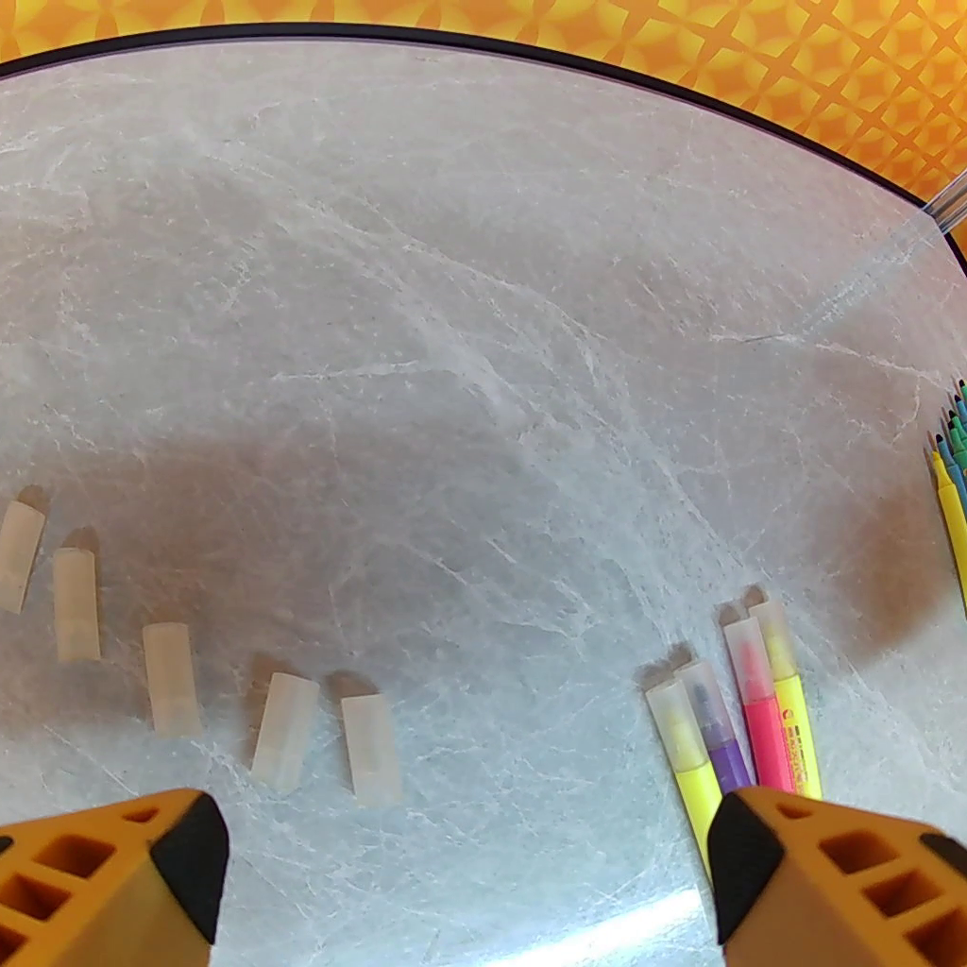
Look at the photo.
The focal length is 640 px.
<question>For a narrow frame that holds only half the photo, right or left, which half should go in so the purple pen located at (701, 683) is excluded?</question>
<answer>left</answer>
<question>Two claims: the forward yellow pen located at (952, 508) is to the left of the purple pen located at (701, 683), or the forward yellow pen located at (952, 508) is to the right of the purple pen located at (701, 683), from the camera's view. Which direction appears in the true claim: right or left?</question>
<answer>right</answer>
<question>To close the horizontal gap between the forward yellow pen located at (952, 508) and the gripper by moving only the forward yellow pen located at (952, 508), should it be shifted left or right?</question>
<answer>left</answer>
